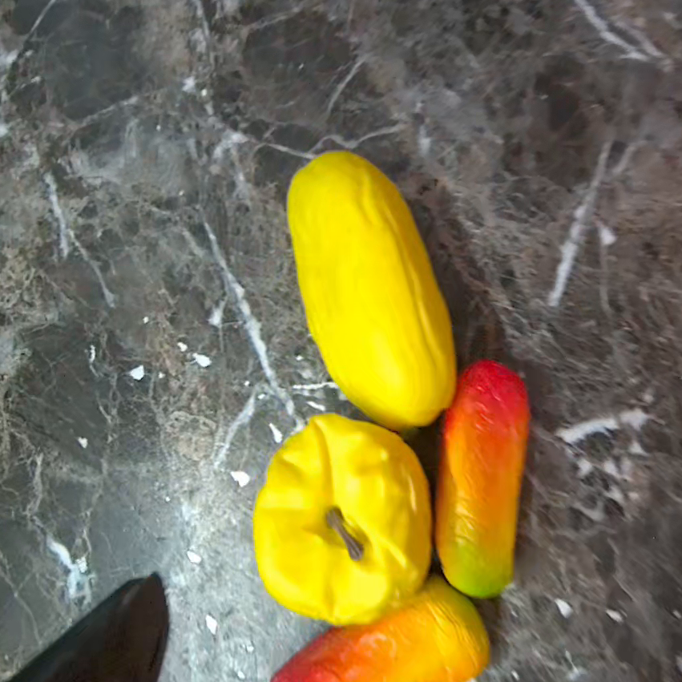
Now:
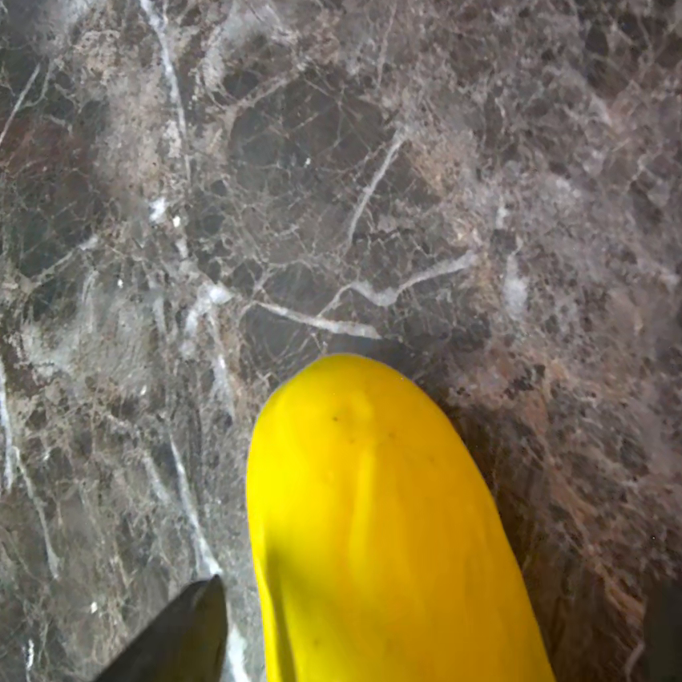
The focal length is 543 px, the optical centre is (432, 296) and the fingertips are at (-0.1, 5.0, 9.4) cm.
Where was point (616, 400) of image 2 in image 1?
[471, 194]
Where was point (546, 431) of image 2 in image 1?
[437, 209]
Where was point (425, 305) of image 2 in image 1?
[373, 149]
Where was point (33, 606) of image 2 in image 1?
[92, 325]
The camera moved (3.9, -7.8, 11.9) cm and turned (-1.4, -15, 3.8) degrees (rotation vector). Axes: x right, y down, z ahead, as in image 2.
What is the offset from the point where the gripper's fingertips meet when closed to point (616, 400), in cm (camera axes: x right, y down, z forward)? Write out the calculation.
Match in image 1: (471, 194)
Lens distortion: small, but non-square pixels can throw off triangulation
Estimated depth ~ 12.7 cm
Right of the camera = (x - centre x) * depth / focal length = (616 - 432) * 12.7 / 543 = 4.3 cm
Down from the camera = (y - centre y) * depth / focal length = (400 - 296) * 12.7 / 543 = 2.4 cm
Offset = (right, down, depth) - fingertips = (4.3, 2.4, 12.7) - (-0.1, 5.0, 9.4) = (4.4, -2.6, 3.3) cm
Between the fingers? no
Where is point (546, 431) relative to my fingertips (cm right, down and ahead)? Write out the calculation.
Match in image 1: (437, 209)
Lens distortion: small, but non-square pixels can throw off triangulation
Estimated depth ~ 13.1 cm
Right of the camera ~ 2.8 cm
Down from the camera ~ 3.0 cm
Offset = (right, down, depth) - fingertips = (2.8, 3.0, 13.1) - (-0.1, 5.0, 9.4) = (2.9, -2.0, 3.7) cm
Between the fingers? no
